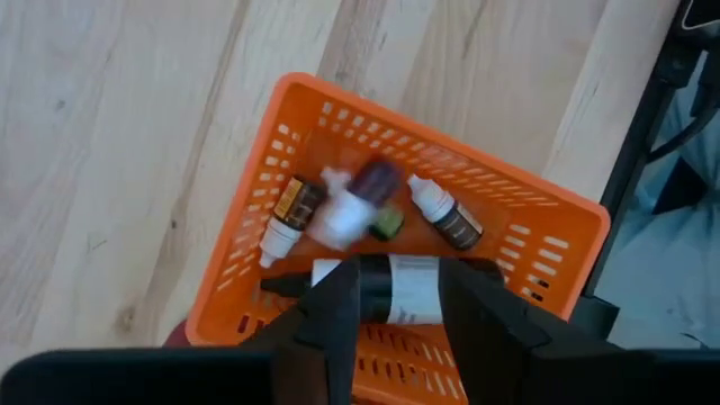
### how much further forward from the fingertips to the orange crate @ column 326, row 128
Give it in cm.
About 8.4 centimetres.

### gripper axis vs the orange crate: inside 2 centimetres? Answer yes or no.
No.

### am i left of the white cap @ column 433, row 200
Answer yes or no.
Yes.

### What's the forward offset of the white cap @ column 433, row 200 from the fingertips along the tool axis? Give it in cm.
About 8.0 centimetres.

